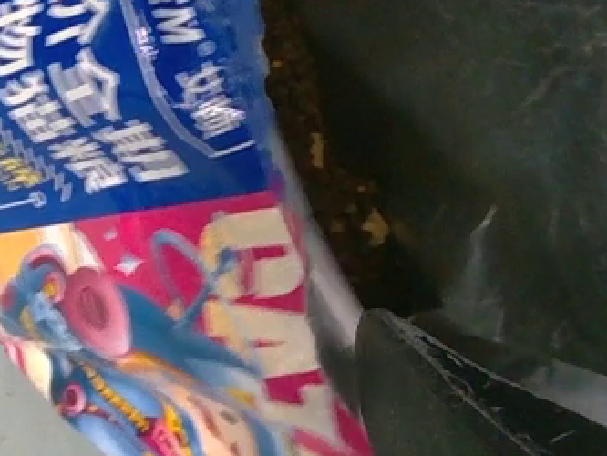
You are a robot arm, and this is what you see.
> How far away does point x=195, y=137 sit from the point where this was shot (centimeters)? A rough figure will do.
About 16 centimeters from the camera.
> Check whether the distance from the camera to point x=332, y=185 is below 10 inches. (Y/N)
N
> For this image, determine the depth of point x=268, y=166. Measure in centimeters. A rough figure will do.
Maybe 15 centimeters.
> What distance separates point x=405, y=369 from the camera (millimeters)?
120 millimeters from the camera.
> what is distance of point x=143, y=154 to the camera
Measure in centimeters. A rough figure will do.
About 17 centimeters.
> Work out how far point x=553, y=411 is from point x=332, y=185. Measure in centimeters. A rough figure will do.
Approximately 26 centimeters.
